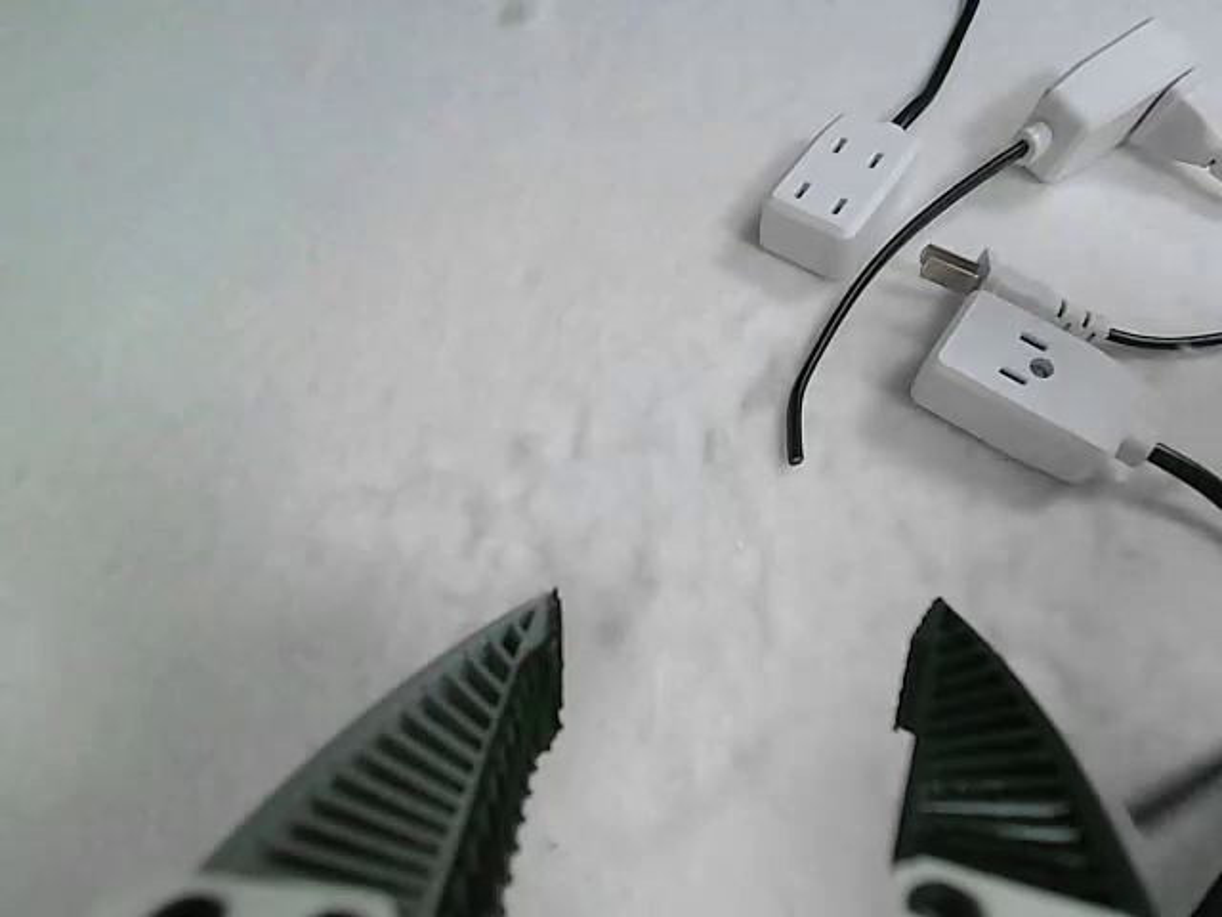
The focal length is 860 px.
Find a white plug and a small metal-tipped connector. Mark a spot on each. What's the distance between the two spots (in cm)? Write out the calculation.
White plug: pixel (825, 214), depth ≈ 24.3 cm
Small metal-tipped connector: pixel (948, 268), depth ≈ 24.0 cm
Gap across the image ≈ 3.7 cm
Depth gap = 24.3 - 24.0 = 0.3 cm
Total distance = sqrt(gap across the image^2 + depth gap^2) = sqrt(3.7^2 + 0.3^2) = 3.7 cm
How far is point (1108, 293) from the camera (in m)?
0.25
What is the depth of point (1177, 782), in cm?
18.5
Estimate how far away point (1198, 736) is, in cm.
18.9
